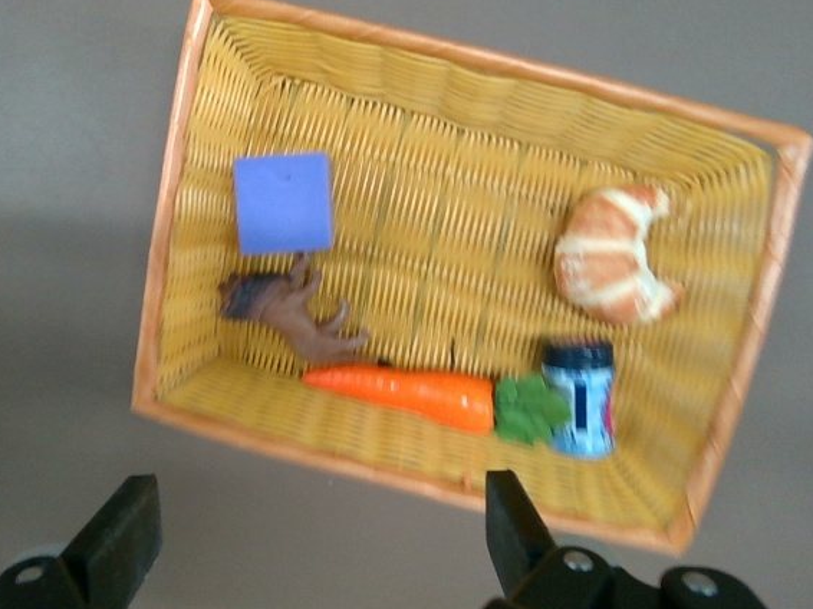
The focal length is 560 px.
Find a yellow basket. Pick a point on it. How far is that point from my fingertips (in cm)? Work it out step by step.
Where the fingertips would meet: at (324, 480), depth ≈ 16.4 cm
Yellow basket: at (464, 150), depth ≈ 40.4 cm
Ahead = object depth − fingertip depth = 40.4 − 16.4 = 24.0 cm
Right of the fingertips ≈ 8.6 cm
Down from the fingertips ≈ -15.3 cm
Distance = √(ahead² + right² + down²) = √(24.0² + 8.6² + (-15.3)²) = 29.7 cm
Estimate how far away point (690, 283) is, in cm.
38.9
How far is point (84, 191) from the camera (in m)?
0.429
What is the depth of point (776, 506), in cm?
42.6
